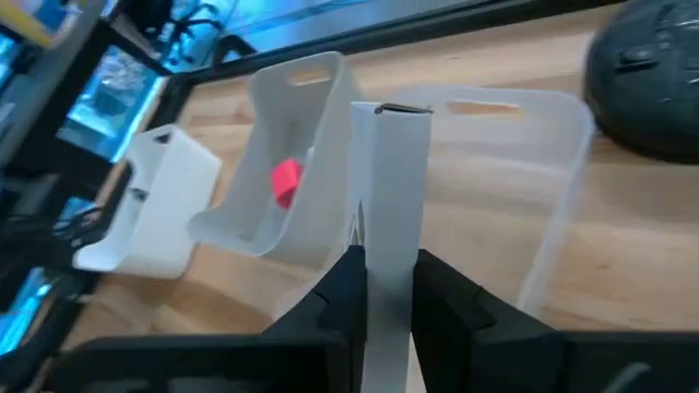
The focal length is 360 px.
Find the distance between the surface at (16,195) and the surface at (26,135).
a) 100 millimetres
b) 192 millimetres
b
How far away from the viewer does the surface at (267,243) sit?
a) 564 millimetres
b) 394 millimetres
b
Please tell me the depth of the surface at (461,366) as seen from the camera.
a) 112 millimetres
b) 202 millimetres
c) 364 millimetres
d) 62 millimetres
d
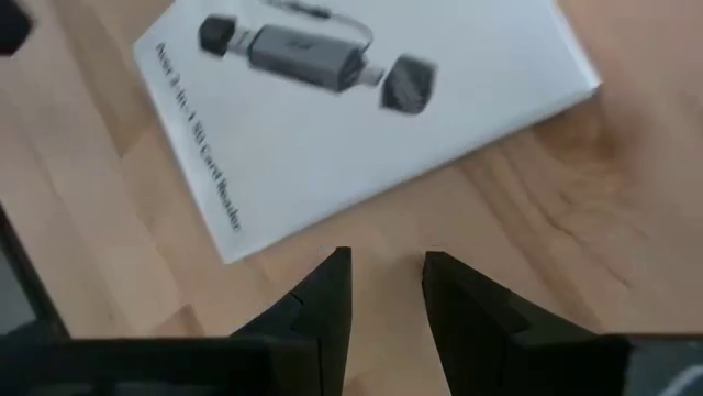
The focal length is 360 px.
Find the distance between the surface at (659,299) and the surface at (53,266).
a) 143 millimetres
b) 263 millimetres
b
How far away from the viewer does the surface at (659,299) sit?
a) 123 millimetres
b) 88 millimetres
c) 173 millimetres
b
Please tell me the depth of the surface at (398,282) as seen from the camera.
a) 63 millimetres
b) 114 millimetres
b
